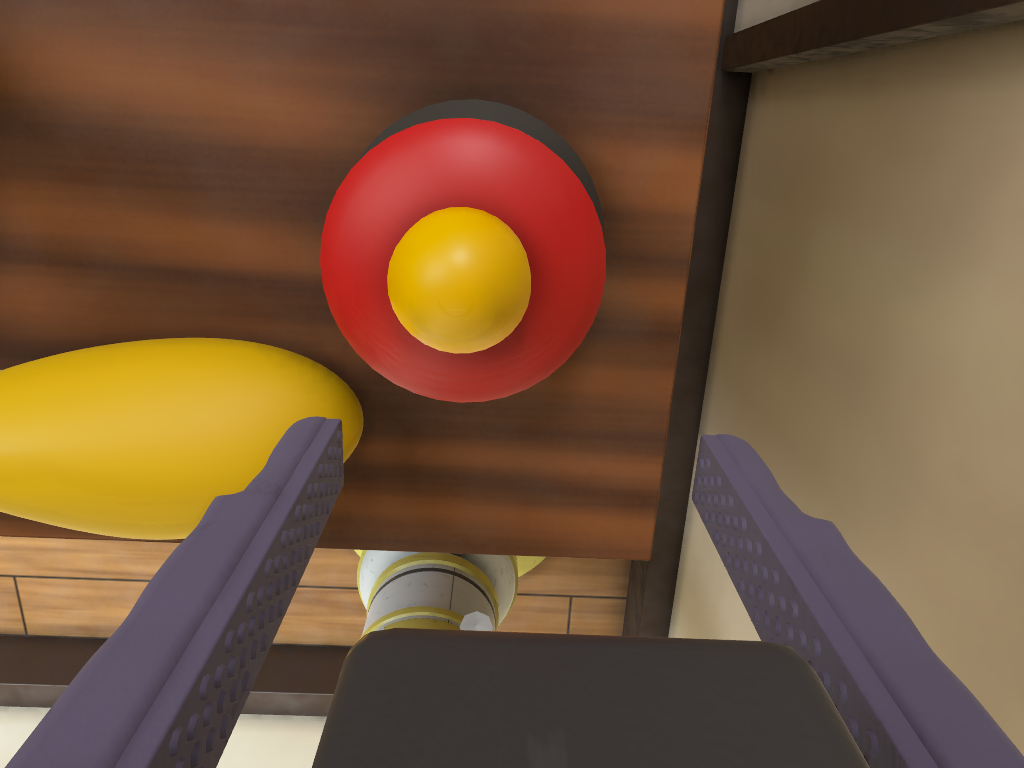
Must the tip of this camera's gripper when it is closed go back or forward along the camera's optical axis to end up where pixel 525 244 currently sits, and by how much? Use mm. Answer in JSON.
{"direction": "forward", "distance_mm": 63}

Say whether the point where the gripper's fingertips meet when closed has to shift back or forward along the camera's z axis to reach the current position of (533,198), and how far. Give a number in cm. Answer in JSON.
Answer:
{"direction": "forward", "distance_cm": 6.0}

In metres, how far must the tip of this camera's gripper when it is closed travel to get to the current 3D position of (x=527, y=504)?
0.213

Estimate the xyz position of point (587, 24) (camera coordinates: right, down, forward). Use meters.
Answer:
(0.031, -0.148, 0.300)

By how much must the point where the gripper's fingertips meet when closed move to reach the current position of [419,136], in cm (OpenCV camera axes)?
(-3.1, -9.4, 5.8)

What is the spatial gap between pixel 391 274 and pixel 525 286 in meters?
0.041

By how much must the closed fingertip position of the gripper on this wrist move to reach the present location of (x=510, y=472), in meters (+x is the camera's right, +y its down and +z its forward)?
(-0.003, 0.028, 0.202)

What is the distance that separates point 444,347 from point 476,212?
0.042 m

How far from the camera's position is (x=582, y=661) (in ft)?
0.151

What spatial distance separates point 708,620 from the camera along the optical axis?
99.7 centimetres

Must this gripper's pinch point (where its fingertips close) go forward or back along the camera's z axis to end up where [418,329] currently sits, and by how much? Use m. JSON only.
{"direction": "forward", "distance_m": 0.052}

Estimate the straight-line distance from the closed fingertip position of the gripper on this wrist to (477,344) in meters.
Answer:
0.064

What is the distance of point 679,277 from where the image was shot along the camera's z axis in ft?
1.102

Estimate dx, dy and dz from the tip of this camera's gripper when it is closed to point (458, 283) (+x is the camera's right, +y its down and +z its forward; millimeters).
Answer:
(-17, -46, 38)

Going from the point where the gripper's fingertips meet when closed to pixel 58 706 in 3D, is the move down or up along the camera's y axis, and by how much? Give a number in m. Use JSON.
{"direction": "down", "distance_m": 0.019}

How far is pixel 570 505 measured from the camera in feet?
1.234

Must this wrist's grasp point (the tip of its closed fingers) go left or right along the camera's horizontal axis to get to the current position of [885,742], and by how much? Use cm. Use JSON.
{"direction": "right", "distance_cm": 4.2}

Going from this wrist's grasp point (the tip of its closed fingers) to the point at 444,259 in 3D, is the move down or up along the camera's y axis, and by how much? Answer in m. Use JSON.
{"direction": "up", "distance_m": 0.053}

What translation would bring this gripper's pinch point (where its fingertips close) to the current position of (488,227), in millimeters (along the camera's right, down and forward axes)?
(-9, -63, 46)

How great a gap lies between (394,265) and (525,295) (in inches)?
1.59
